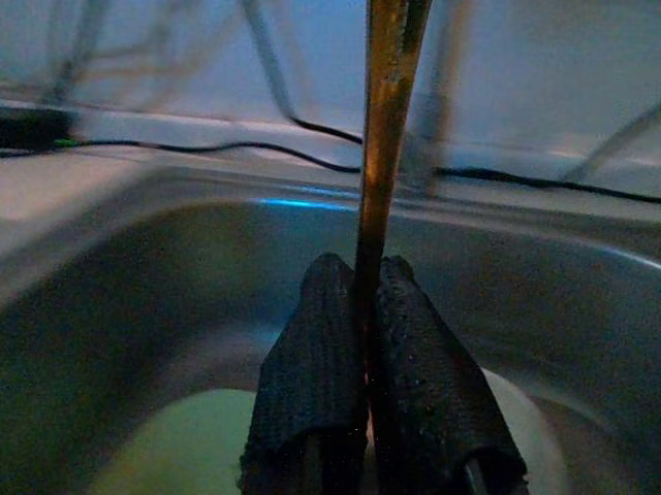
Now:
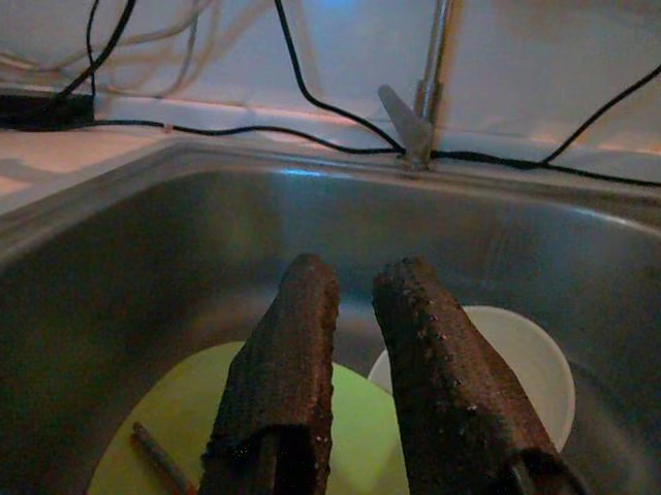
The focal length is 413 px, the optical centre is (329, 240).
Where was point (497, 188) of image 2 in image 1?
[507, 217]
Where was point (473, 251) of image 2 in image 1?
[479, 285]
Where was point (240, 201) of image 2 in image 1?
[222, 234]
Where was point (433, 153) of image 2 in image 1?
[435, 170]
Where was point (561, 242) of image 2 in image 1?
[579, 281]
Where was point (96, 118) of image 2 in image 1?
[75, 137]
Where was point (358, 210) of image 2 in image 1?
[351, 241]
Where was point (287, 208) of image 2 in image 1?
[274, 239]
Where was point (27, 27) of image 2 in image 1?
out of view
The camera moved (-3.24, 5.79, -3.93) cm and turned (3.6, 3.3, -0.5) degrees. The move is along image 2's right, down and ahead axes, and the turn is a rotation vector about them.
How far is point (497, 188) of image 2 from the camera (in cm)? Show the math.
Same point in image 1: (507, 217)
Lens distortion: small
With the camera's turn undone = (507, 217) rotated by (-3.6, -3.3, 0.5) degrees = (479, 245)
Shift in y = 245 - 188 = 57 px
Pixels from centre = 245 - 240 = 5 px
Depth = (focal length * move down - pixels from centre * move ahead) / shift = (413 * 5.79 - 5 * (-3.93)) / 57 = (2391.27 - (-19.65)) / 57 = 2410.92 / 57 = 42.3 cm
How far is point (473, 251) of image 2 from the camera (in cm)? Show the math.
Same point in image 1: (479, 285)
Lens distortion: small
With the camera's turn undone = (479, 285) rotated by (-3.6, -3.3, 0.5) degrees = (453, 312)
Shift in y = 312 - 251 = 61 px
Pixels from centre = 312 - 240 = 72 px
Depth = (focal length * move down - pixels from centre * move ahead) / shift = (413 * 5.79 - 72 * (-3.93)) / 61 = (2391.27 - (-282.96)) / 61 = 2674.23 / 61 = 43.8 cm
